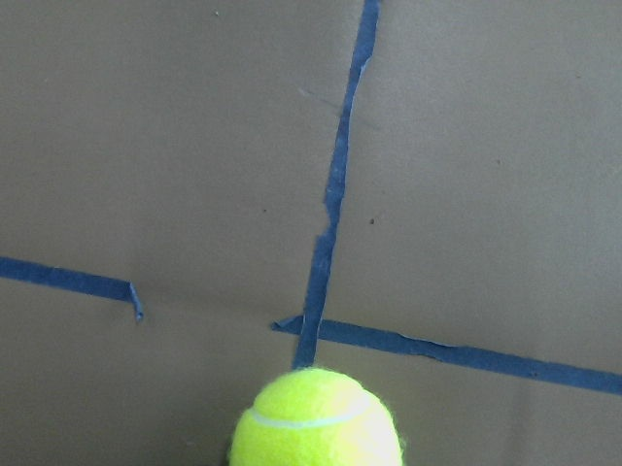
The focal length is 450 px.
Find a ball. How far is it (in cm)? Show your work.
Pixel: (314, 417)
Opposite edges: (241, 416), (391, 416)
Span in the image = 391 - 241 = 150 px
True span ~ 6.0 cm
Depth = focal length * true span / span in the image = 450 * 6.0 / 150 = 18.0 cm
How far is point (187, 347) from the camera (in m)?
0.22
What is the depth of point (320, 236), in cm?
22.9
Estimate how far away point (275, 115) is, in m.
0.24
